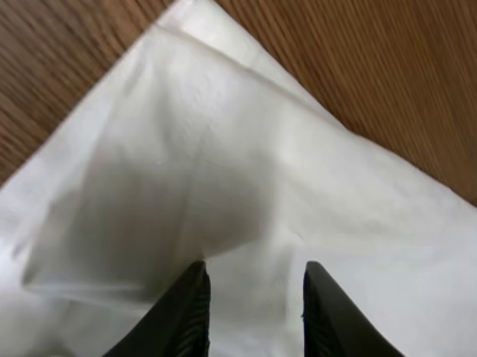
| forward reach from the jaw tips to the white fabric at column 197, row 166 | 4 cm |
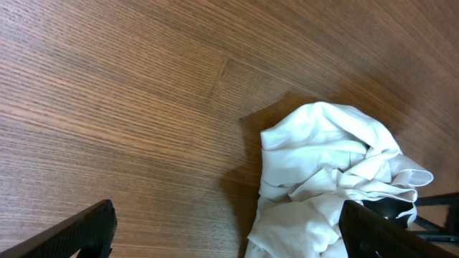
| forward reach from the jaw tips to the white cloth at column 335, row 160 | 12 cm |
